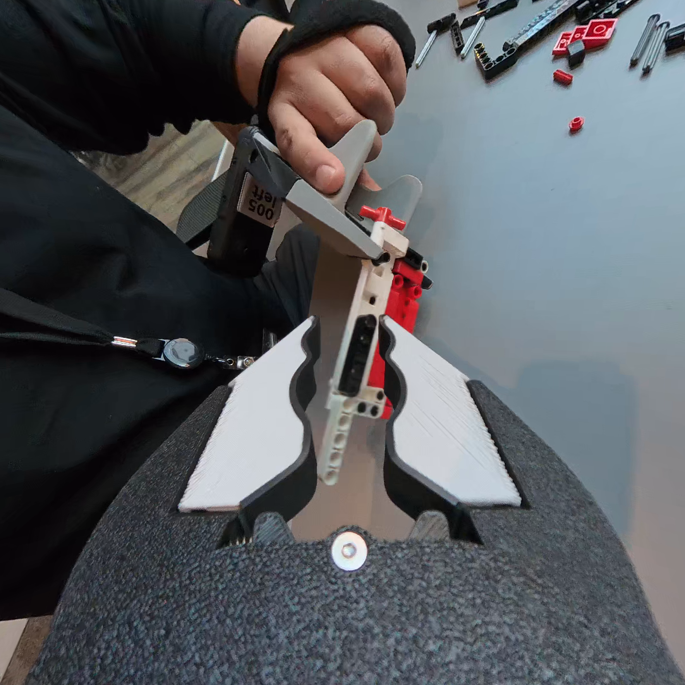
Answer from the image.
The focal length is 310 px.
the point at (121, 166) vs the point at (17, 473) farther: The point at (121, 166)
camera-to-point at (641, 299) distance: 15 cm
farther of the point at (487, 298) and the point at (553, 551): The point at (487, 298)
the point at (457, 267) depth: 21 cm
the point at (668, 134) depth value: 17 cm
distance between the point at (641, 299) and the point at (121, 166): 429 cm
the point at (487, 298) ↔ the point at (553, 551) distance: 16 cm
